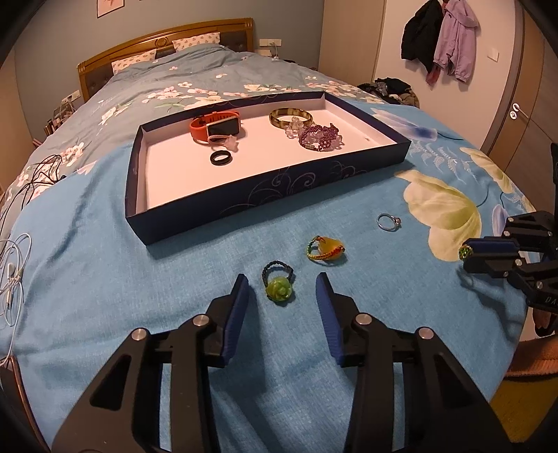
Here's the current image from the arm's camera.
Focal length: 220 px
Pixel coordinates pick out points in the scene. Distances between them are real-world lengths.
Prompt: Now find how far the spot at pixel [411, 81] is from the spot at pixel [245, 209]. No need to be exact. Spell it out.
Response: one hundred ninety centimetres

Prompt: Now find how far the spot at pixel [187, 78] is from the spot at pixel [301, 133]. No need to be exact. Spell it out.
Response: ninety-six centimetres

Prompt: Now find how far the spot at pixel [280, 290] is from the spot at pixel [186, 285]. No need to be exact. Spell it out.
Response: six centimetres

